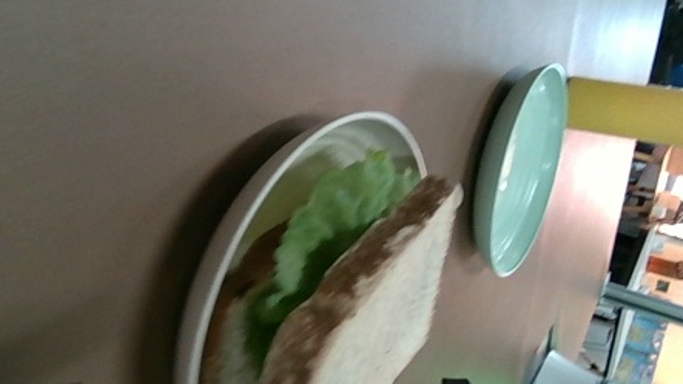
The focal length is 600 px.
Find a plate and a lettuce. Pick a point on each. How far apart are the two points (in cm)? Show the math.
Plate: pixel (521, 199), depth ≈ 60.5 cm
Lettuce: pixel (353, 196), depth ≈ 26.8 cm
Difference across the image ≈ 19.9 cm
Depth difference = 60.5 - 26.8 = 33.7 cm
Distance = √(difference across the image² + depth difference²) = √(19.9² + 33.7²) = 39.1 cm
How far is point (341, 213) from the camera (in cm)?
26.6
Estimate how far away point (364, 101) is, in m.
0.33
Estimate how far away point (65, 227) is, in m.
0.19
